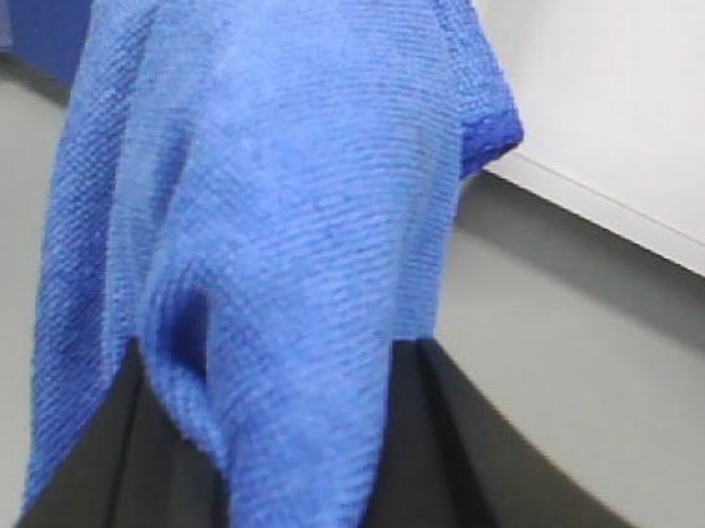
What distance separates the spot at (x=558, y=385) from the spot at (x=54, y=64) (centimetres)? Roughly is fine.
95 cm
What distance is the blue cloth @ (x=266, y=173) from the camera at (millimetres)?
101 mm
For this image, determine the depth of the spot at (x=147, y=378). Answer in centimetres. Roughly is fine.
10 cm
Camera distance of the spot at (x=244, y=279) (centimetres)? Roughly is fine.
10 cm
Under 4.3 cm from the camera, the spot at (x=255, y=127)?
no
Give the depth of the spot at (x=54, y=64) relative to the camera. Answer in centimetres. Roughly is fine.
150 cm
